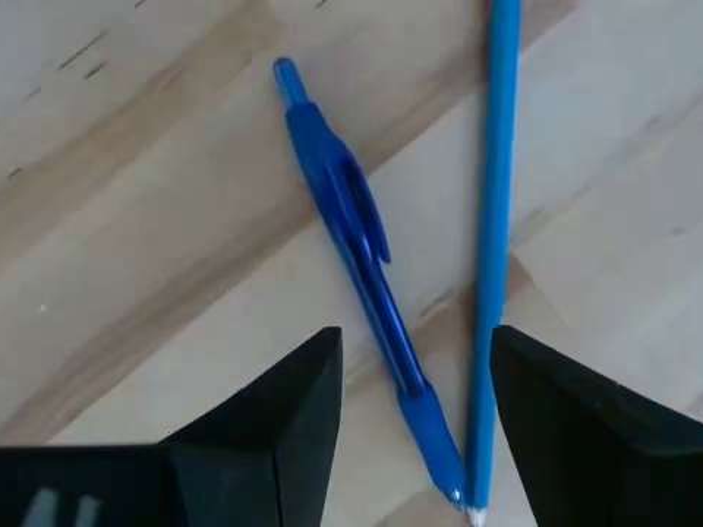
From the viewpoint of this photo, the blue pen located at column 366, row 271 is 13.8 cm away.
The blue pen located at column 366, row 271 and the surface at column 642, row 166 are 9.0 cm apart.
The surface at column 305, row 199 sits 13.6 cm from the camera.
The range from the camera to the surface at column 336, row 205 is 13.3 cm.
The Euclidean distance from the surface at column 336, row 205 to the surface at column 101, row 419 measures 9.4 cm.
The estimated depth of the surface at column 191, row 185 from the camera is 13.4 cm.
The direct distance between the surface at column 305, row 199 and the surface at column 191, row 185 works out to 3.2 cm.
Along the camera's viewing axis, the surface at column 101, row 419 is 14.5 cm out.
